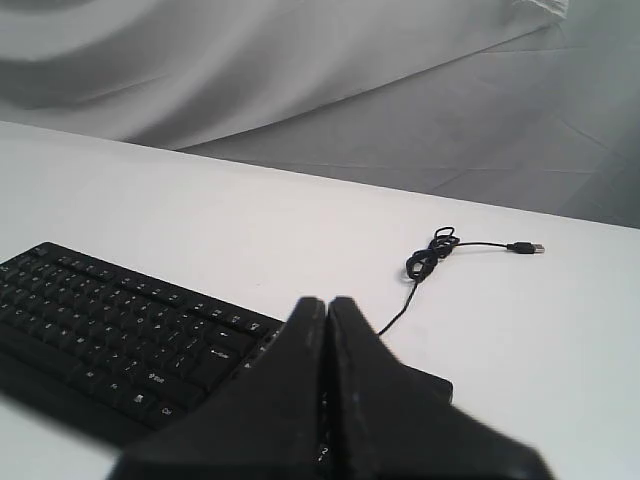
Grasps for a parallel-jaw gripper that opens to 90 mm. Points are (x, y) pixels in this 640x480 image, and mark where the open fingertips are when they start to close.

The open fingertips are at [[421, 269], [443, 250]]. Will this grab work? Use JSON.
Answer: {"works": false, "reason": "too_narrow"}

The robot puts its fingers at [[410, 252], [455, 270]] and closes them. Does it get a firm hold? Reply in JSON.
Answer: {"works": true}

